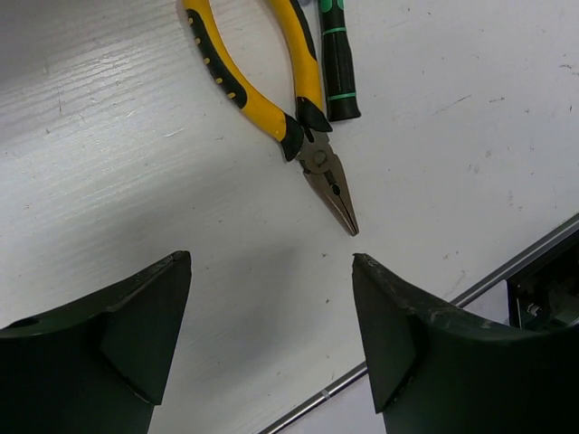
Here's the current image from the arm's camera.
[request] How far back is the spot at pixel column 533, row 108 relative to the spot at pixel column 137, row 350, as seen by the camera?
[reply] 187 millimeters
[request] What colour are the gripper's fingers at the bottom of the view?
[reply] Black
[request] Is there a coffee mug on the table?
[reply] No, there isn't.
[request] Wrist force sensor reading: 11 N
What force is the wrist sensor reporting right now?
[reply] The wrist force sensor is reporting 11 N.
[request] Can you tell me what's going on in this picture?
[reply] A robot's gripper is over a scuffed pale surface where a pair of needle-nose pliers lies beside a dark handle with green bands.
